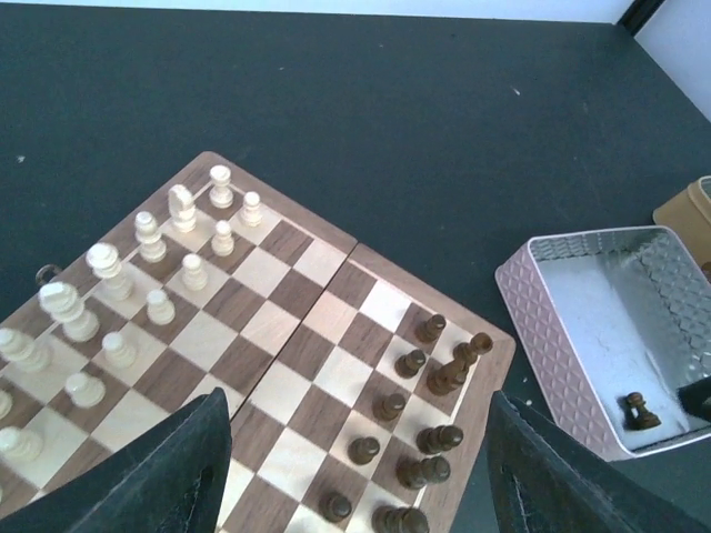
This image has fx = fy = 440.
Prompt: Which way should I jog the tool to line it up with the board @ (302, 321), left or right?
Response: Left.

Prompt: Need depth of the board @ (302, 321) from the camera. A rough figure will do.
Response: 29 cm.

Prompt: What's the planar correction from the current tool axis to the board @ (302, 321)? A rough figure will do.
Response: 4 cm to the left, 9 cm down.

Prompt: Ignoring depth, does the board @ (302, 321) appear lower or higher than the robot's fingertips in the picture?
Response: Higher.

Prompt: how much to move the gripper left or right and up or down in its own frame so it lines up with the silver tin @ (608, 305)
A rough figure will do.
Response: 23 cm to the right, 13 cm down.

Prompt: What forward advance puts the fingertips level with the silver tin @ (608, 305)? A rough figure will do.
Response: 27 cm.

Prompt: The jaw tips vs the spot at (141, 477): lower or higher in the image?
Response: Higher.

